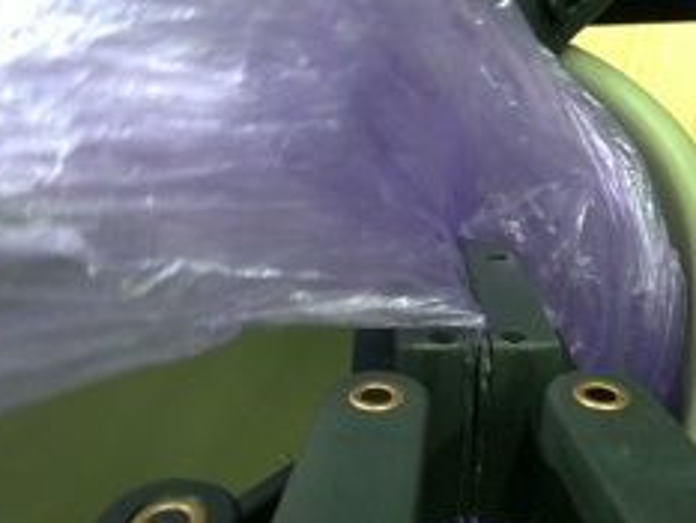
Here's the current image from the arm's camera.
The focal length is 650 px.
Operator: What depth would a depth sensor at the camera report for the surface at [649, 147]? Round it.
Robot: about 5 inches
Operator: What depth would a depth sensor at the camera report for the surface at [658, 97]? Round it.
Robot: about 16 inches
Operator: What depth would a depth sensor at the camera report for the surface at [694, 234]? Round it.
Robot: about 4 inches
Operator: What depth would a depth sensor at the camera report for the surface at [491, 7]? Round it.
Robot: about 6 inches
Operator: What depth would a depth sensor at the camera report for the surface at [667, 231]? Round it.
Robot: about 4 inches
